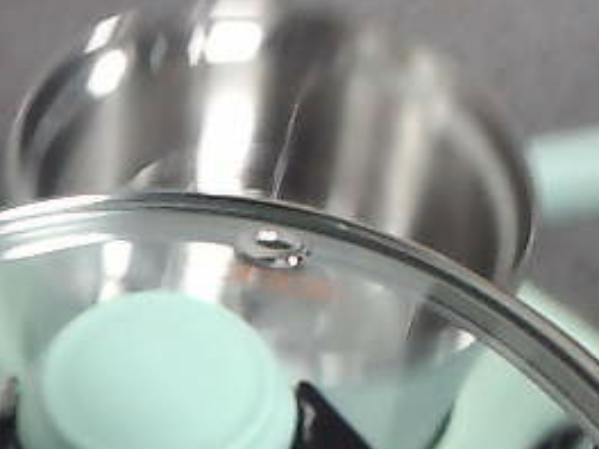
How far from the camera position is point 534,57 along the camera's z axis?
0.594m

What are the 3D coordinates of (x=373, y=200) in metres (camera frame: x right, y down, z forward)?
(0.026, -0.009, 0.379)

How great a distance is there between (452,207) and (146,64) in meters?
0.114

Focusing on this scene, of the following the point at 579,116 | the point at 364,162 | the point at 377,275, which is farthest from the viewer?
the point at 579,116

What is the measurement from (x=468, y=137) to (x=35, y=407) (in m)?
0.261

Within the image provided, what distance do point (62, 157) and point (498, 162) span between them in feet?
0.456

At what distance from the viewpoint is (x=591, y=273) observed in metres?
0.494

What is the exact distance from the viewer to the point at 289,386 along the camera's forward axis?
11.7cm

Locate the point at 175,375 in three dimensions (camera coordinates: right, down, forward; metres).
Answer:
(-0.013, 0.017, 0.112)

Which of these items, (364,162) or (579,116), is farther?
(579,116)

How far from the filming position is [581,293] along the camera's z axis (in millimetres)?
485

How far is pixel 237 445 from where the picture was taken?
4.18 inches

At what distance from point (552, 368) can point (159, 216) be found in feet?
0.239

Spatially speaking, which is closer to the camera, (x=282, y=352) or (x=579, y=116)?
(x=282, y=352)

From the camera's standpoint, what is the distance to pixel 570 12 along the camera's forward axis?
2.055 ft

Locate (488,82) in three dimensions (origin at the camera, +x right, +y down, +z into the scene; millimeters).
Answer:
(101, -77, 574)

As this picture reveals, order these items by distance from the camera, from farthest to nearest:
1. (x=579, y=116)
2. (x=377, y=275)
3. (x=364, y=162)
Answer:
(x=579, y=116), (x=364, y=162), (x=377, y=275)

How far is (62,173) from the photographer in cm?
31.8

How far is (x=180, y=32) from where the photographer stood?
0.350 metres

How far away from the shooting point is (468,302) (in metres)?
0.188
